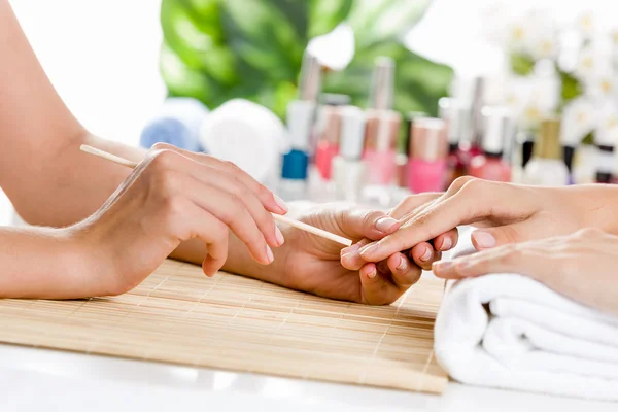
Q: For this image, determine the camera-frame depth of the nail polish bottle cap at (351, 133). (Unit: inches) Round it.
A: about 46in
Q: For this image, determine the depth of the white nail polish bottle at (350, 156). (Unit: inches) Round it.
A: about 46in
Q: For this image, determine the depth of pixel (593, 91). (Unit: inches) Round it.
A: about 47in
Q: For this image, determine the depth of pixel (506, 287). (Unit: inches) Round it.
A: about 27in
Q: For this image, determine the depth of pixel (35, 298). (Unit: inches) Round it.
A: about 29in
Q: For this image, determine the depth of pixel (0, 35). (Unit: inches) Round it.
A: about 33in
